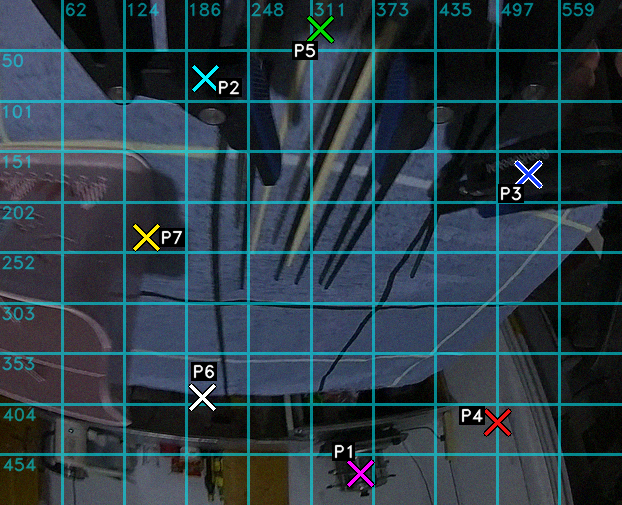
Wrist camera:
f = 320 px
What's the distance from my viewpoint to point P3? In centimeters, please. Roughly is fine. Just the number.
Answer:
11
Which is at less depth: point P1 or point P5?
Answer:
point P5
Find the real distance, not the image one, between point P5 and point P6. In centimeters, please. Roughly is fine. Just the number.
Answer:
154
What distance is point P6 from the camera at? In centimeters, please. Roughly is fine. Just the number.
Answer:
134
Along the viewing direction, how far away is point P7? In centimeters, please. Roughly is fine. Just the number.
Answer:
20
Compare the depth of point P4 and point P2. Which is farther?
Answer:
point P4
